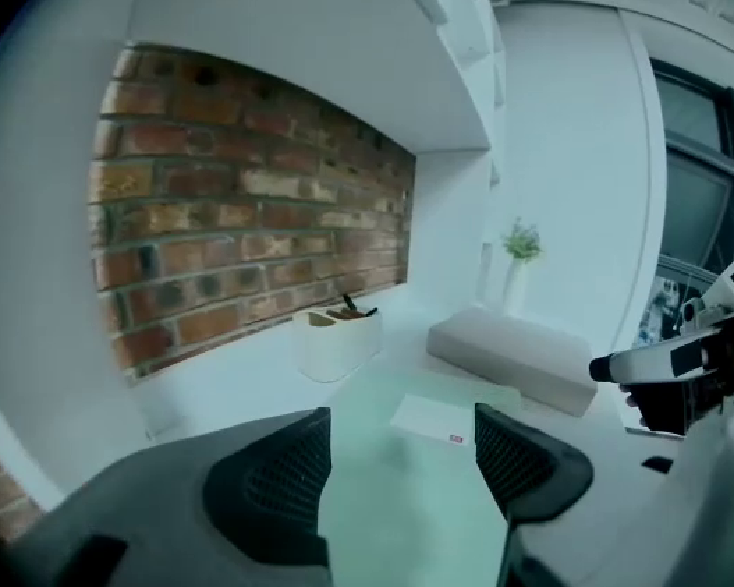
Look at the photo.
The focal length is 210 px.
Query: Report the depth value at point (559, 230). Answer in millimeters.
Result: 617mm
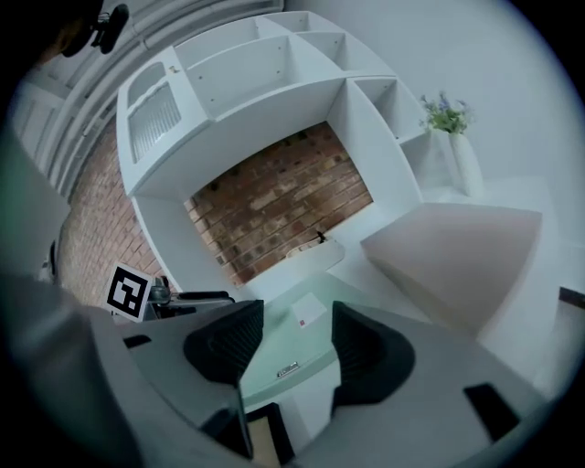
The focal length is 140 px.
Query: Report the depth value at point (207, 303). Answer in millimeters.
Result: 160mm
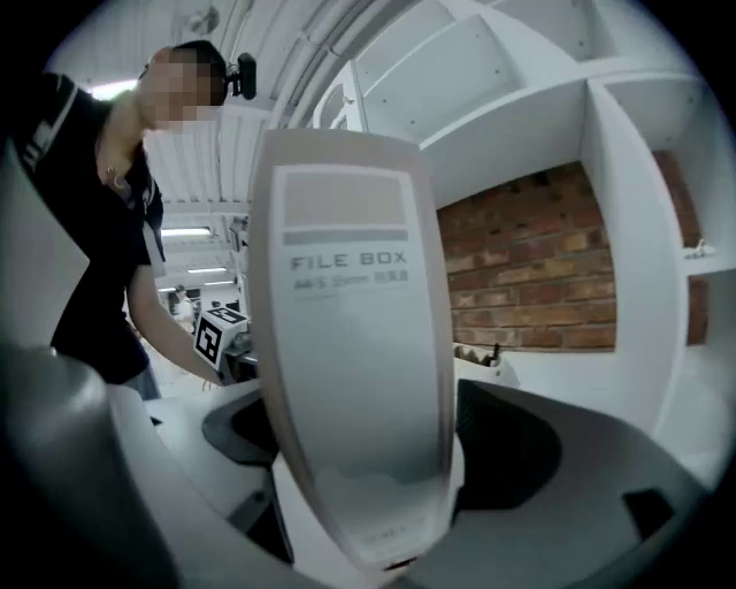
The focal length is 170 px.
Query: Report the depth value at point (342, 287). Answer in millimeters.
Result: 69mm
